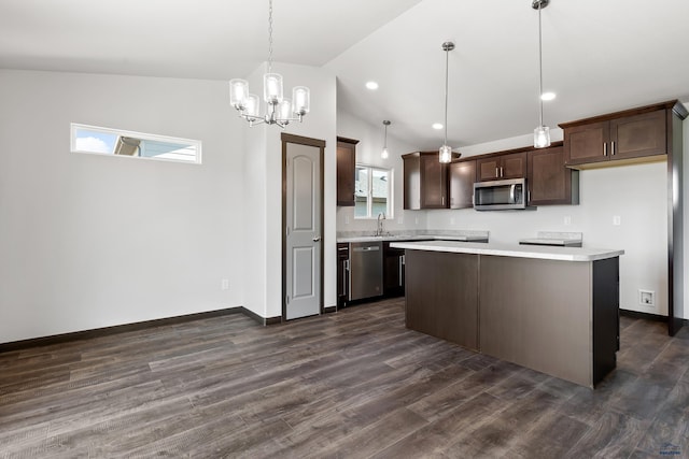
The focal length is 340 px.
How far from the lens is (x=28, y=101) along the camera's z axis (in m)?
3.20

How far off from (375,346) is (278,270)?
4.82 feet

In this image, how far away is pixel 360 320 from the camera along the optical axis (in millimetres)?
4121

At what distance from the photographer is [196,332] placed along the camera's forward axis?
3.70m

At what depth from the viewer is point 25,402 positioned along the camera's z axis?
2.27 m

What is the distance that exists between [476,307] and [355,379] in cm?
129

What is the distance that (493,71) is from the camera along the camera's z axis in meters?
3.81

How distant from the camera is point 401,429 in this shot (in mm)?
1951

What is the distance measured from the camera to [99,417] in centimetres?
209

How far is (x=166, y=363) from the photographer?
2887 mm

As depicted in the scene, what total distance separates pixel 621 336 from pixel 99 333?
5414 millimetres

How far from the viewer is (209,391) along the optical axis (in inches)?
94.7

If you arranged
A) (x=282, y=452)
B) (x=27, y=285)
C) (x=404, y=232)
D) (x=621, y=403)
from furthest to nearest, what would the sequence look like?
(x=404, y=232)
(x=27, y=285)
(x=621, y=403)
(x=282, y=452)

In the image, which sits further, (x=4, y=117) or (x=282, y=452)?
(x=4, y=117)

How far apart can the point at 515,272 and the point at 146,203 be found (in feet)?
12.4

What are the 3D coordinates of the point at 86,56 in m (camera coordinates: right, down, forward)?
(-2.31, -1.55, 3.08)

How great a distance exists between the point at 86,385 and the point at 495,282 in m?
3.28

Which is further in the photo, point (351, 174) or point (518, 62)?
point (351, 174)

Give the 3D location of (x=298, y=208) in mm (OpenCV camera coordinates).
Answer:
(-562, -264, 4215)

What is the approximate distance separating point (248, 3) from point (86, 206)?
2.53 m

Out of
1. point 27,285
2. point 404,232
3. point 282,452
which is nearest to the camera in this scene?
point 282,452

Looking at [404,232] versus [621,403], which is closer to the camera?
[621,403]

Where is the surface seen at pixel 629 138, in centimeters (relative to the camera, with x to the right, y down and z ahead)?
(314, -101, 379)
